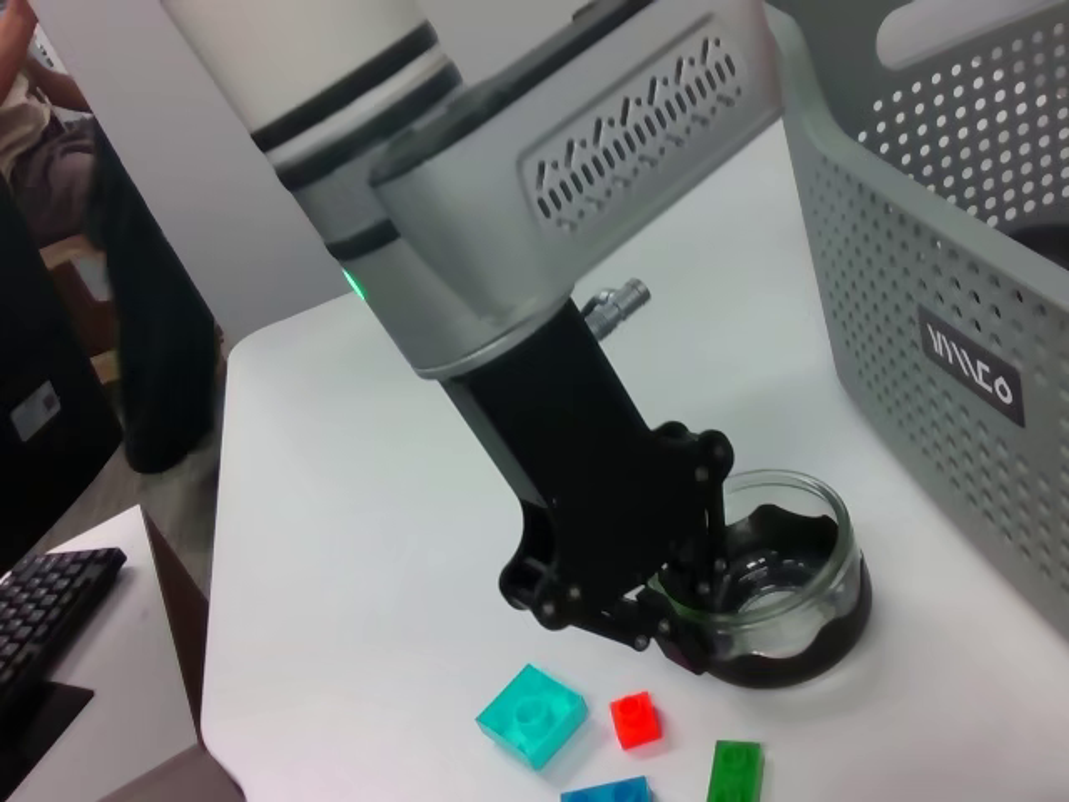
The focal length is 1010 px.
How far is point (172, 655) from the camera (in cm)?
81.3
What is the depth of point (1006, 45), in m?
0.46
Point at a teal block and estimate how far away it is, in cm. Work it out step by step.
Location: (537, 714)
Endpoints: (505, 748), (560, 686)
Size in pixels = √((560 - 505)² + (748 - 686)²) = 83 px
Real size ≈ 3.1 cm
Distance from the camera = focal length × real size / size in pixels = 1010 × 3.1 / 83 = 37.7 cm
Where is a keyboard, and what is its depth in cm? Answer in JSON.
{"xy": [50, 593], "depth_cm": 88.5}
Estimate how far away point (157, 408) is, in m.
2.10
